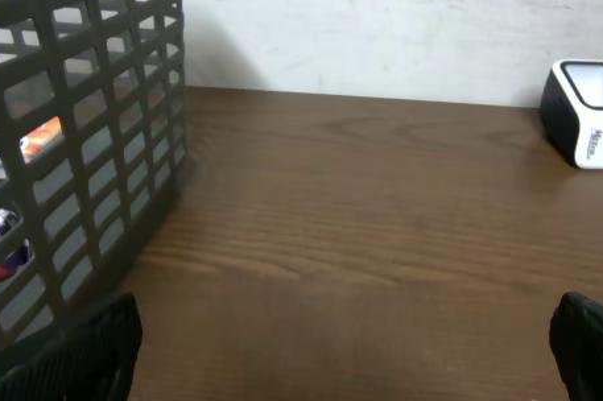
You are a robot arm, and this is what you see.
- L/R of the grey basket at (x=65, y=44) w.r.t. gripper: left
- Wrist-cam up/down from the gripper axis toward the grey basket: up
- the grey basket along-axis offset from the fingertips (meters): 0.133
